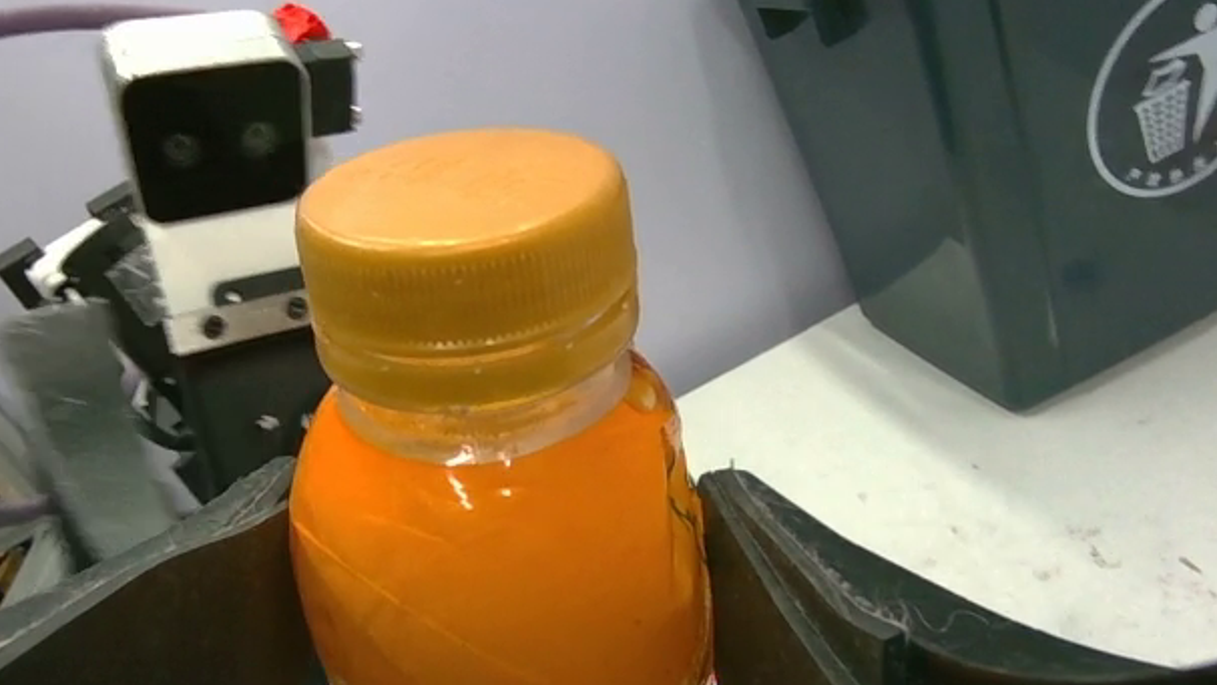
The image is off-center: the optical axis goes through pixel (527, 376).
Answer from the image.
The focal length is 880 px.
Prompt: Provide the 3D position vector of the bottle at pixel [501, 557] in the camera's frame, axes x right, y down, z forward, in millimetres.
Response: -3, 21, 100

